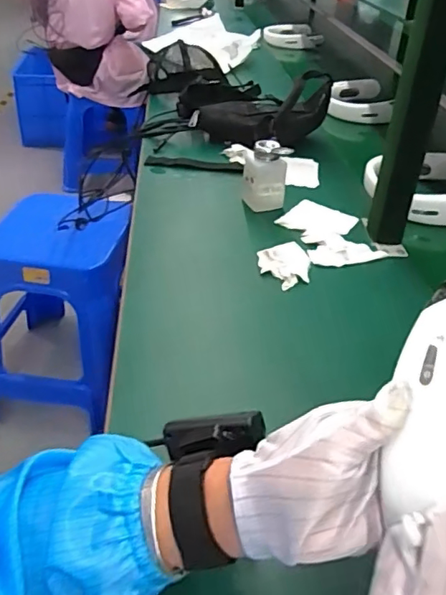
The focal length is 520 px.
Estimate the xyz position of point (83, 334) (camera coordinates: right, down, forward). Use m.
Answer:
(-0.301, 0.066, 1.212)

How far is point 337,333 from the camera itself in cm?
65.4

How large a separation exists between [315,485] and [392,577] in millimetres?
56

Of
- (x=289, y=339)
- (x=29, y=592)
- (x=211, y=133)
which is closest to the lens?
(x=29, y=592)

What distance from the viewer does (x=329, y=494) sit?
31.2 centimetres

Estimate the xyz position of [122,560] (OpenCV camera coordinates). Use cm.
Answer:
(-5.7, 14.7, 35.2)

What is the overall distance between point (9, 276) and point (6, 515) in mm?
888

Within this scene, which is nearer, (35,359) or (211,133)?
(211,133)

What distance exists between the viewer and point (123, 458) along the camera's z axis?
0.388 meters

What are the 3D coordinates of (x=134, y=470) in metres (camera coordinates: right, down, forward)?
(-0.056, 0.108, 0.383)

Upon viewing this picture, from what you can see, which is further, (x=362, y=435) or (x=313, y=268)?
(x=313, y=268)

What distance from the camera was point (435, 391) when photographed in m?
0.320

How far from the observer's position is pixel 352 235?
2.479 ft

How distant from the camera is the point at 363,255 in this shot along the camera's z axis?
0.713 metres

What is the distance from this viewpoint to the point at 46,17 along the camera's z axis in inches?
76.64

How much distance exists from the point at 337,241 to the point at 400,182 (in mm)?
121

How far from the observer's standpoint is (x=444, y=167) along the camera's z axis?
919 mm

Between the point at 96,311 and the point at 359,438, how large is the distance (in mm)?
926

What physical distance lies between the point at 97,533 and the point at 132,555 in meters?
0.025

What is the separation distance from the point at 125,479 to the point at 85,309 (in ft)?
2.758

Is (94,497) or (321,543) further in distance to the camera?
(94,497)

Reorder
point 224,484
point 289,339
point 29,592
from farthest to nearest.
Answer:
point 289,339
point 29,592
point 224,484

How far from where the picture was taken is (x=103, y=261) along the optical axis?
3.691 ft
